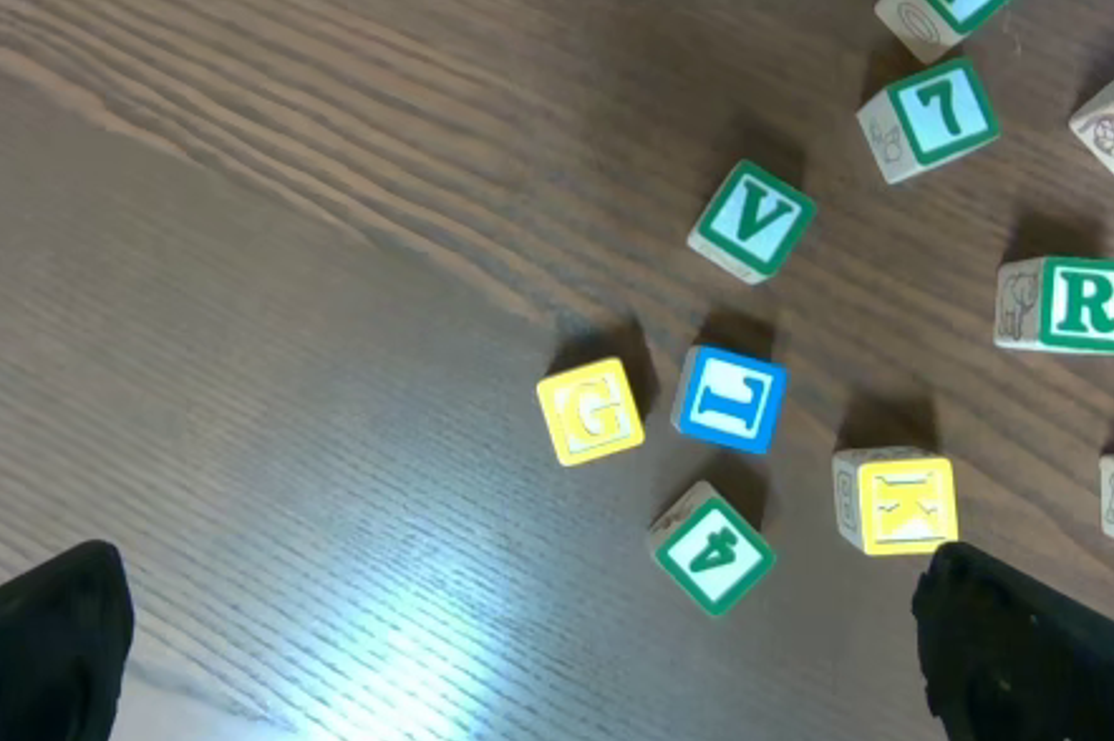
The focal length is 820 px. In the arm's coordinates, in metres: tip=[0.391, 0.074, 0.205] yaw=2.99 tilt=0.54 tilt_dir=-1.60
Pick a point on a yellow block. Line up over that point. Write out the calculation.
Yellow block: pixel (585, 394)
Spot straight below the gripper: (548, 445)
Error right in the picture ≈ 0.011 m
Error up in the picture ≈ 0.018 m
Picture right, in the arm's axes = (cos(yaw), sin(yaw)) = (cos(2.99), sin(2.99)) = (-0.989, 0.151)
Picture up, in the arm's axes = (-sin(yaw), cos(yaw)) = (-0.151, -0.989)
Move = error right · picture right + error up · picture up = 0.011 · (-0.989, 0.151) + 0.018 · (-0.151, -0.989) = (-0.014, -0.016) m
New position = tip + move = (0.391, 0.074) + (-0.014, -0.016) = (0.377, 0.058) m
Length of the move = √((-0.014)² + (-0.016)²) = 0.021 m
Lined up to begin with (within 0.02 m)? 0.021 ≥ 0.02, so no
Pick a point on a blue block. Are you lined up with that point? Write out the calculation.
Blue block: pixel (729, 394)
Spot straight below the gripper: (548, 445)
Error right in the picture ≈ 0.059 m
Error up in the picture ≈ 0.018 m
Picture right, in the arm's axes = (cos(yaw), sin(yaw)) = (cos(2.99), sin(2.99)) = (-0.989, 0.151)
Picture up, in the arm's axes = (-sin(yaw), cos(yaw)) = (-0.151, -0.989)
Move = error right · picture right + error up · picture up = 0.059 · (-0.989, 0.151) + 0.018 · (-0.151, -0.989) = (-0.061, -0.009) m
New position = tip + move = (0.391, 0.074) + (-0.061, -0.009) = (0.330, 0.065) m
Length of the move = √((-0.061)² + (-0.009)²) = 0.062 m
Lined up (within 0.02 m)? 0.062 ≥ 0.02, so no
